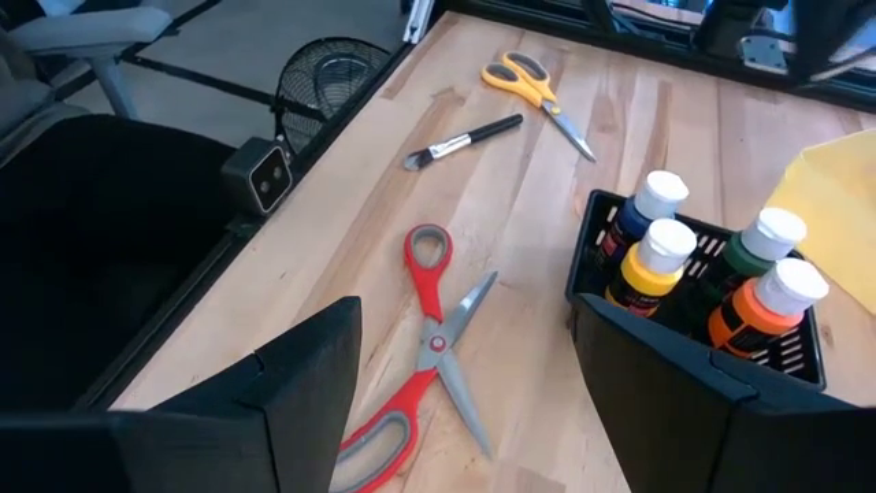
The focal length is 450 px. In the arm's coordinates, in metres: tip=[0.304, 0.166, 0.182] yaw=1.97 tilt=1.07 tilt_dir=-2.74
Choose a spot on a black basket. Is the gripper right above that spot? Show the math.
Black basket: at (791, 355)
Spot straight below the gripper: below the image
Gap right in the image ~ 0.218 m
Gap up in the image ~ 0.073 m
Image right, in the arm's axes = (cos(yaw), sin(yaw)) = (cos(1.97), sin(1.97)) = (-0.389, 0.921)
Image up, in the arm's axes = (-sin(yaw), cos(yaw)) = (-0.921, -0.389)
Move = gap right * image right + gap up * image up = 0.218 * (-0.389, 0.921) + 0.073 * (-0.921, -0.389) = (-0.152, 0.172) m
Target = tip + move = (0.304, 0.166) + (-0.152, 0.172) = (0.152, 0.338) m
Distance to move = sqrt((-0.152)**2 + 0.172**2) = 0.230 m
Lined up (within 0.02 m)? 0.230 >= 0.02, so no
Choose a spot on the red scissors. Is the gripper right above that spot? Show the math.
Red scissors: at (442, 330)
Spot straight below the gripper: below the image
Gap right in the image ~ -0.004 m
Gap up in the image ~ 0.101 m
Image right, in the arm's axes = (cos(yaw), sin(yaw)) = (cos(1.97), sin(1.97)) = (-0.389, 0.921)
Image up, in the arm's axes = (-sin(yaw), cos(yaw)) = (-0.921, -0.389)
Move = gap right * image right + gap up * image up = -0.004 * (-0.389, 0.921) + 0.101 * (-0.921, -0.389) = (-0.091, -0.043) m
Target = tip + move = (0.304, 0.166) + (-0.091, -0.043) = (0.213, 0.123) m
Distance to move = sqrt((-0.091)**2 + (-0.043)**2) = 0.101 m
Lined up (within 0.02 m)? 0.101 >= 0.02, so no
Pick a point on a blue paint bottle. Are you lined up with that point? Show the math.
Blue paint bottle: at (661, 193)
Spot straight below the gripper: below the image
Gap right in the image ~ 0.131 m
Gap up in the image ~ 0.149 m
Image right, in the arm's axes = (cos(yaw), sin(yaw)) = (cos(1.97), sin(1.97)) = (-0.389, 0.921)
Image up, in the arm's axes = (-sin(yaw), cos(yaw)) = (-0.921, -0.389)
Move = gap right * image right + gap up * image up = 0.131 * (-0.389, 0.921) + 0.149 * (-0.921, -0.389) = (-0.188, 0.063) m
Target = tip + move = (0.304, 0.166) + (-0.188, 0.063) = (0.116, 0.229) m
Distance to move = sqrt((-0.188)**2 + 0.063**2) = 0.198 m
Lined up (within 0.02 m)? 0.198 >= 0.02, so no
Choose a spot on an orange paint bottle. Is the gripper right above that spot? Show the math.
Orange paint bottle: at (758, 314)
Spot straight below the gripper: below the image
Gap right in the image ~ 0.178 m
Gap up in the image ~ 0.080 m
Image right, in the arm's axes = (cos(yaw), sin(yaw)) = (cos(1.97), sin(1.97)) = (-0.389, 0.921)
Image up, in the arm's axes = (-sin(yaw), cos(yaw)) = (-0.921, -0.389)
Move = gap right * image right + gap up * image up = 0.178 * (-0.389, 0.921) + 0.080 * (-0.921, -0.389) = (-0.143, 0.133) m
Target = tip + move = (0.304, 0.166) + (-0.143, 0.133) = (0.161, 0.299) m
Distance to move = sqrt((-0.143)**2 + 0.133**2) = 0.195 m
Lined up (within 0.02 m)? 0.195 >= 0.02, so no
